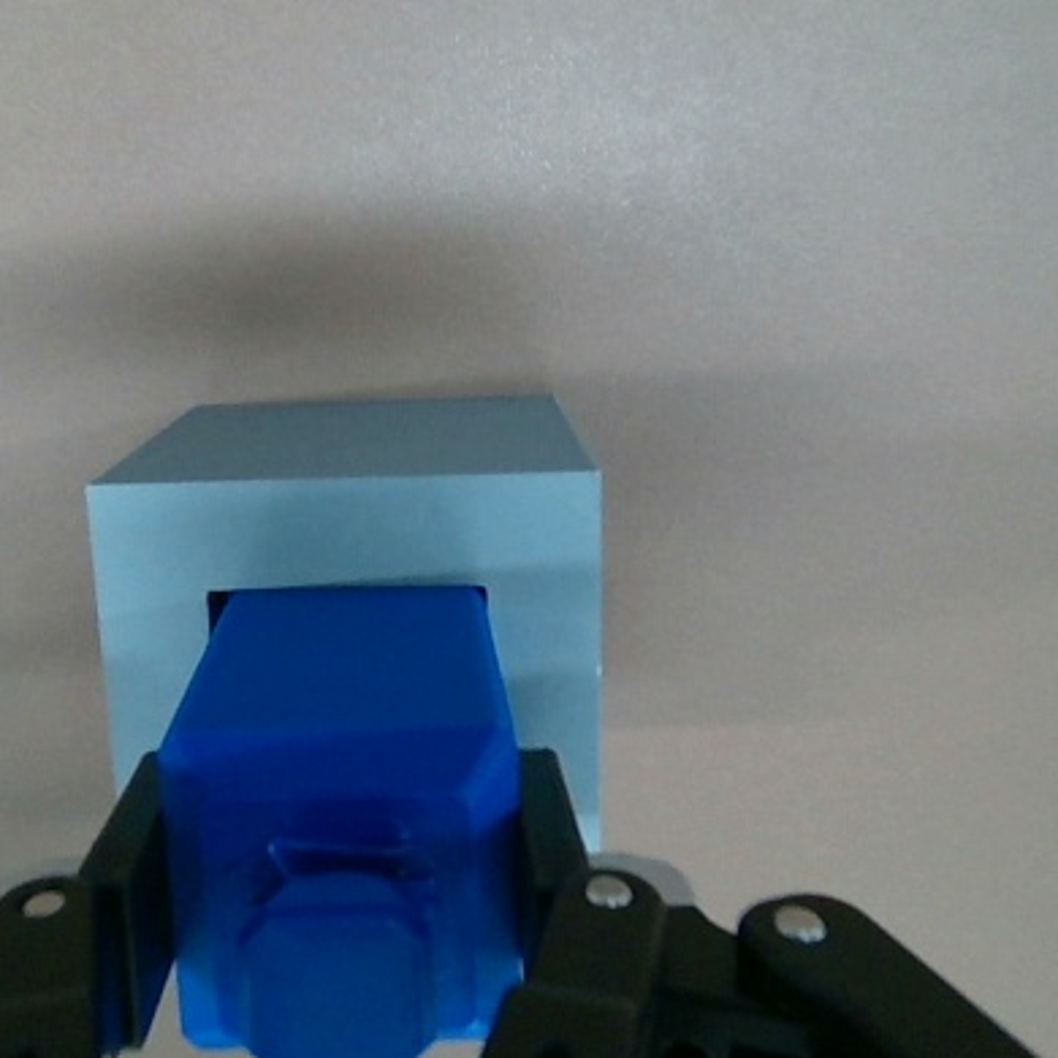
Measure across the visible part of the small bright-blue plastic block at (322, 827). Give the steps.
Physical size: about 4.3 cm
Edge pixels: (170, 830), (515, 824)
Size in pixels = sqrt((515 - 170)^2 + (830 - 824)^2) = 345 px
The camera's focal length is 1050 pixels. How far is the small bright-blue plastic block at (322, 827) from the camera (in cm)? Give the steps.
Depth = focal length * physical size / size in pixels = 1050 * 4.3 / 345 = 13.1 cm
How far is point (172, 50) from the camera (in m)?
0.247
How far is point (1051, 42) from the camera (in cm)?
24.3
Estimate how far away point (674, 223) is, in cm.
25.3
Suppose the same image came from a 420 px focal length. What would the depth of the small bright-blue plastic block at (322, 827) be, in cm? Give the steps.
Depth = focal length * physical size / size in pixels = 420 * 4.3 / 345 = 5.2 cm
